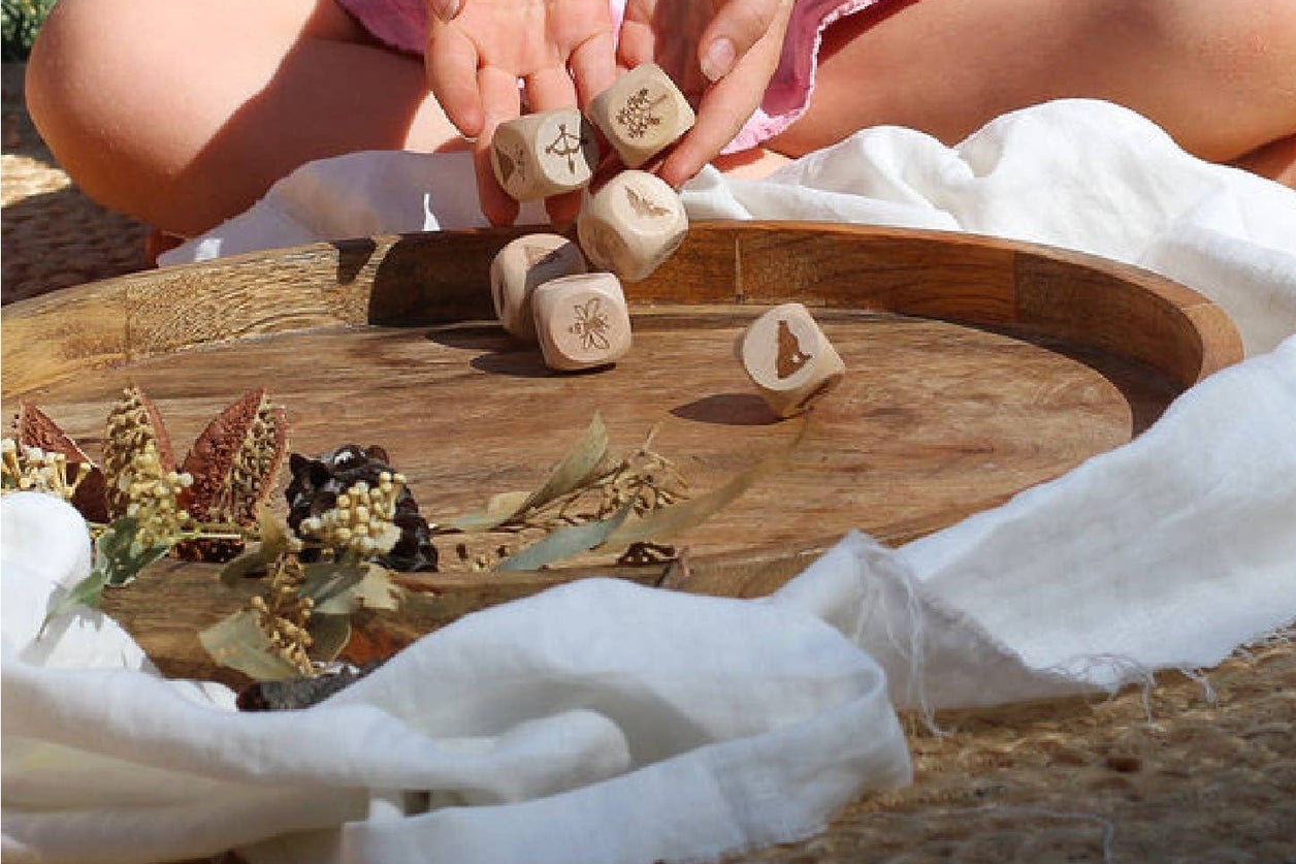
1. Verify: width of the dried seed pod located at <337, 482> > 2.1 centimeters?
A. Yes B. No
A
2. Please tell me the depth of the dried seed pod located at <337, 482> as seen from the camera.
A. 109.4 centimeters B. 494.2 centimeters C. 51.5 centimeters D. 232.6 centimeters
A
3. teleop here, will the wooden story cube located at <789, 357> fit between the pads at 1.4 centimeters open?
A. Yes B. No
B
